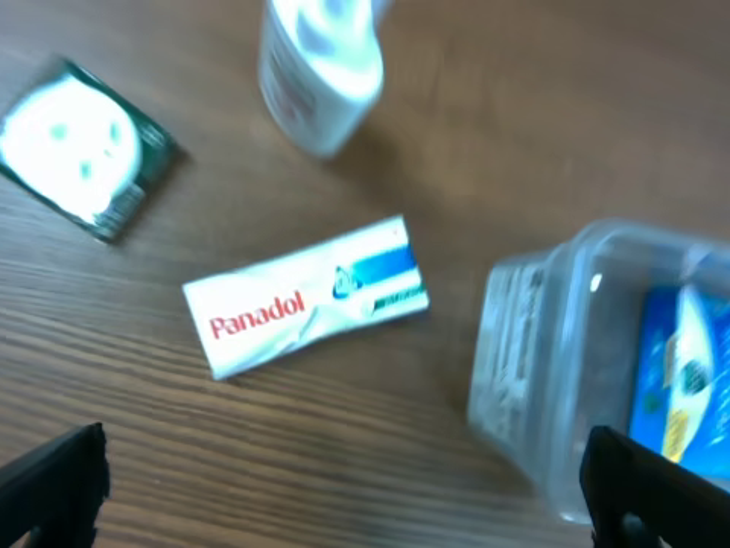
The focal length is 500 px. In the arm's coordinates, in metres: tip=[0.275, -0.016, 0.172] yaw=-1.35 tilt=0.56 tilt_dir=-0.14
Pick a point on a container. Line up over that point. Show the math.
Container: at (557, 352)
Where the gripper would land: (279, 359)
Error right in the image ≈ 0.112 m
Error up in the image ≈ 0.009 m
Image right, in the arm's axes = (cos(yaw), sin(yaw)) = (cos(-1.35), sin(-1.35)) = (0.219, -0.976)
Image up, in the arm's axes = (-sin(yaw), cos(yaw)) = (0.976, 0.219)
Move = error right · image right + error up · image up = 0.112 · (0.219, -0.976) + 0.009 · (0.976, 0.219) = (0.033, -0.107) m
Target = tip + move = (0.275, -0.016) + (0.033, -0.107) = (0.308, -0.123) m
Length of the move = √(0.033² + (-0.107)²) = 0.112 m
Lined up already (within 0.02 m)? 0.112 ≥ 0.02, so no
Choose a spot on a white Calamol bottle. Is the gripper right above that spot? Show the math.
White Calamol bottle: at (321, 61)
Where the gripper would land: (279, 359)
Error right in the image ≈ 0.008 m
Error up in the image ≈ 0.122 m
Image right, in the arm's axes = (cos(yaw), sin(yaw)) = (cos(-1.35), sin(-1.35)) = (0.219, -0.976)
Image up, in the arm's axes = (-sin(yaw), cos(yaw)) = (0.976, 0.219)
Move = error right · image right + error up · image up = 0.008 · (0.219, -0.976) + 0.122 · (0.976, 0.219) = (0.121, 0.019) m
Target = tip + move = (0.275, -0.016) + (0.121, 0.019) = (0.396, 0.003) m
Length of the move = √(0.121² + 0.019²) = 0.122 m
Lined up (within 0.02 m)? 0.122 ≥ 0.02, so no
